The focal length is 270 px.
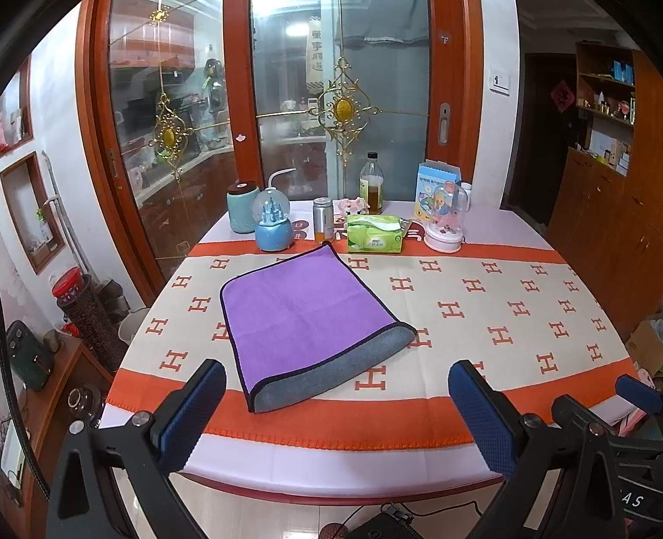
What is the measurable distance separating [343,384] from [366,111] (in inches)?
32.95

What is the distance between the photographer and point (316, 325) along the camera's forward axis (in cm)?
47.0

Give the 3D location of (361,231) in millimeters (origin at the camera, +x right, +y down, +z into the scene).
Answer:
(72, -91, 634)

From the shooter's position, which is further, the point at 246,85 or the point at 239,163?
the point at 239,163

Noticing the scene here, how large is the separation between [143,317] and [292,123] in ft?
4.534

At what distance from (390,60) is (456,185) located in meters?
0.506

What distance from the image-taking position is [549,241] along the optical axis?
187.0 centimetres

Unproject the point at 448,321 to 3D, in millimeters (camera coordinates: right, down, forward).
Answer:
(224, 96, 472)

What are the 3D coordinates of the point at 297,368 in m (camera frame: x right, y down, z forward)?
(-0.054, 0.154, 0.397)

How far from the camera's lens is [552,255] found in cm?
65.3

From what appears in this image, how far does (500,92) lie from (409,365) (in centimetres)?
97.4

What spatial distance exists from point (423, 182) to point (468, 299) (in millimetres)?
405

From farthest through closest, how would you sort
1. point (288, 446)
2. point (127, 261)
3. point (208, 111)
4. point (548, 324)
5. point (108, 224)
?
point (127, 261) → point (108, 224) → point (208, 111) → point (548, 324) → point (288, 446)

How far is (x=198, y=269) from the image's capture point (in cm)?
63.5

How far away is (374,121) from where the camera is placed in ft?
2.706

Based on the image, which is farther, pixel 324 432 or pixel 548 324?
pixel 548 324

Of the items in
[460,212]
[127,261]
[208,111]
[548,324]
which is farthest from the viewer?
[127,261]

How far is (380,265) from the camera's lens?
2.036 ft

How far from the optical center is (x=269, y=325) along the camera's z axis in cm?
47.1

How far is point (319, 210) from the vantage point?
66.1 cm

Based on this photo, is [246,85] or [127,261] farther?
[127,261]

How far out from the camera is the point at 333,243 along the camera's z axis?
0.708 metres

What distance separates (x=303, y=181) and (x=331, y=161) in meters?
0.132
